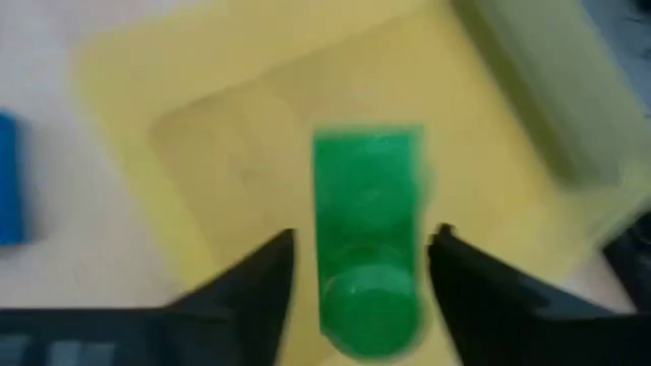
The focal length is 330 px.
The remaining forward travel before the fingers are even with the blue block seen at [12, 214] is 4 cm.
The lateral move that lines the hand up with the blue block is 16 cm left.
